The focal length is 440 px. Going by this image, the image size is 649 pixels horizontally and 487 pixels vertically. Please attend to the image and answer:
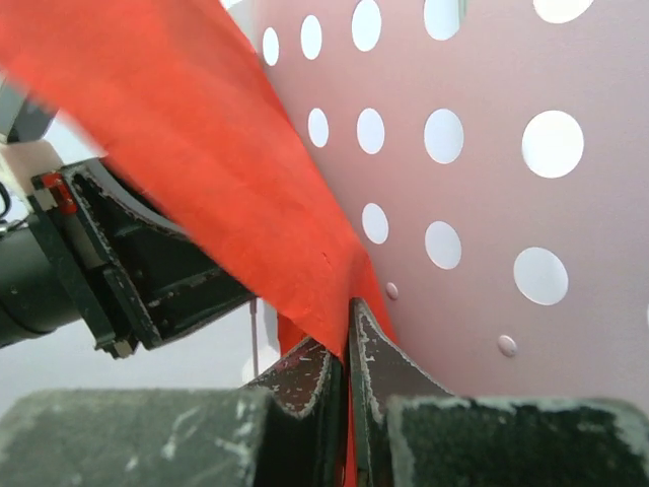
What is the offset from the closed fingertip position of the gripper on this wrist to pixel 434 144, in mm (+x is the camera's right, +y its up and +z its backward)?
(33, 59, -15)

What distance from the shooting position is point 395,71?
0.562ft

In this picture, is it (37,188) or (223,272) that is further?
(223,272)

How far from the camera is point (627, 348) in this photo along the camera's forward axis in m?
0.119

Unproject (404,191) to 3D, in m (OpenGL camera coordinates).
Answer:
(0.034, 0.022, -0.184)

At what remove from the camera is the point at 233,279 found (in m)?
0.250

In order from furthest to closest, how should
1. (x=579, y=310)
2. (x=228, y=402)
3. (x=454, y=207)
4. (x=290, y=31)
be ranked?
(x=290, y=31)
(x=454, y=207)
(x=579, y=310)
(x=228, y=402)

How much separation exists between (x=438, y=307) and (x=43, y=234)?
0.181 metres

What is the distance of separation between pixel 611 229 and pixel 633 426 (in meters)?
0.102

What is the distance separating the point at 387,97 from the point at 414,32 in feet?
0.091

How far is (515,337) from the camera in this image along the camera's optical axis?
0.502 ft

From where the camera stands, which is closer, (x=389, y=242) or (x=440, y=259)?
(x=440, y=259)

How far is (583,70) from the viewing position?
0.366 feet

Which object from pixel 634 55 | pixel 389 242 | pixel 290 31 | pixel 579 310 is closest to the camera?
pixel 634 55

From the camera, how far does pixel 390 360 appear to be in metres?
0.091

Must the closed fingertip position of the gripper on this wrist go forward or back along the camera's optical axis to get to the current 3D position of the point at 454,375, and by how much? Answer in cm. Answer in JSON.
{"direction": "forward", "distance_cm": 4.0}

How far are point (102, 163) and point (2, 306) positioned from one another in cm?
8.5

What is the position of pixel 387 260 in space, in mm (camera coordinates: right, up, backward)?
(30, -8, -207)

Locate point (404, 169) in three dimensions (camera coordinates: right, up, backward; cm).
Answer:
(3.3, 3.1, -18.1)

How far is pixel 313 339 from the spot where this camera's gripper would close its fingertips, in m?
0.045

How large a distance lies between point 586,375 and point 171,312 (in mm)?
196

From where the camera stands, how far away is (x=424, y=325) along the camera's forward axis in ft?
0.644

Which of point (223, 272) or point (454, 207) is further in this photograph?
point (223, 272)

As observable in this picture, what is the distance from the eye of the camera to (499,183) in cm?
14.3

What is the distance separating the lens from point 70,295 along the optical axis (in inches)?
8.58

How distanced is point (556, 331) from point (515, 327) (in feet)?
0.052

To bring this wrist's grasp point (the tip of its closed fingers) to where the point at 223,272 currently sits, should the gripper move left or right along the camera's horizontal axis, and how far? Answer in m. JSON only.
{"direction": "left", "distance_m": 0.063}
